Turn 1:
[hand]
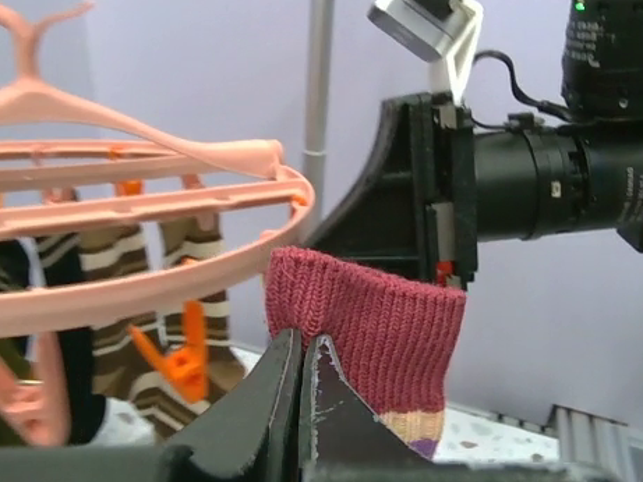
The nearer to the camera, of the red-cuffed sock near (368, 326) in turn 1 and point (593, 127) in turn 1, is the red-cuffed sock near (368, 326) in turn 1.
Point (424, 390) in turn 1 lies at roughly 16.6 cm from the camera.
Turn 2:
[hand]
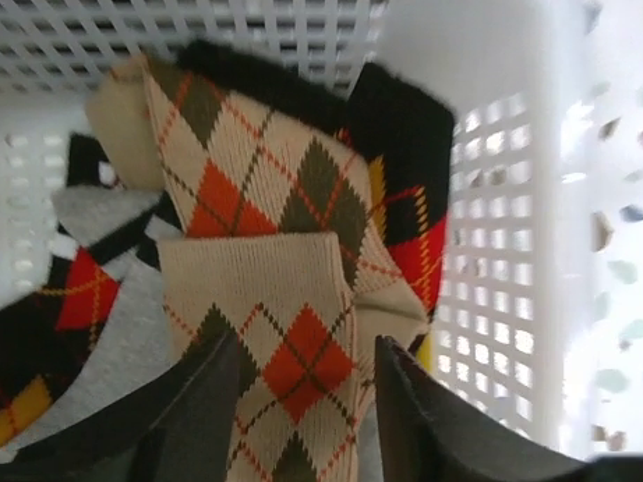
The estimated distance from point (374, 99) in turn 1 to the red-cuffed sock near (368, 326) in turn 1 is 55.3 cm.
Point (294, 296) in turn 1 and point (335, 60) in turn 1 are 57.3 cm apart.
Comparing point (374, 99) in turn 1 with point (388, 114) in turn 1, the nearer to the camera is point (388, 114) in turn 1.
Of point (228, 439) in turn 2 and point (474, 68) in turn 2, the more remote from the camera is point (474, 68) in turn 2.
